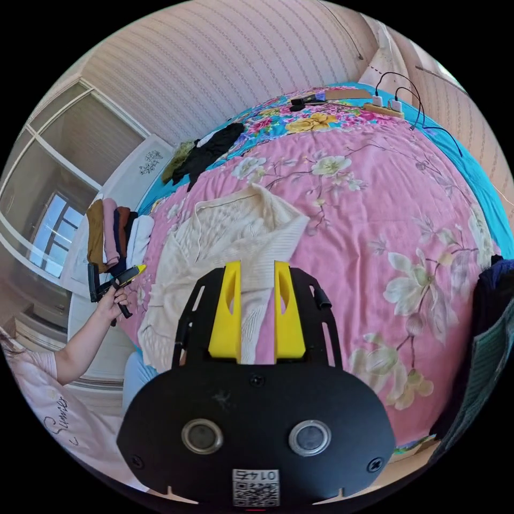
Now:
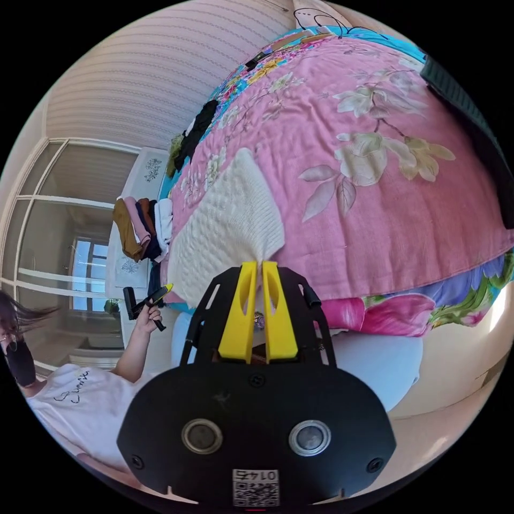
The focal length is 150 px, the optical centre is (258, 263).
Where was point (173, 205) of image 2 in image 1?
[153, 228]
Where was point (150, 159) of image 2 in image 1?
[153, 150]
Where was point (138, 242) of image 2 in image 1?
[104, 261]
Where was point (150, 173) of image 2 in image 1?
[147, 166]
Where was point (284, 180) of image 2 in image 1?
hidden
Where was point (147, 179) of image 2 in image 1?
[141, 171]
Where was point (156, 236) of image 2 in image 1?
[125, 259]
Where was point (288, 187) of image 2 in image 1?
hidden
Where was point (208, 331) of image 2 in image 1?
on the gripper
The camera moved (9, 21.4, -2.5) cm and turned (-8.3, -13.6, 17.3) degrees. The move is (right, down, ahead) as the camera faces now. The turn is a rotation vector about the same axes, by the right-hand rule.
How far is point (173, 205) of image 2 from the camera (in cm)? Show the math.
Same point in image 1: (153, 228)
Lens distortion: too large to triangulate
Depth ≈ 84.5 cm
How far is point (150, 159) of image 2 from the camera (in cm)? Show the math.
Same point in image 1: (153, 150)
Lens distortion: too large to triangulate
Depth ≈ 137.6 cm
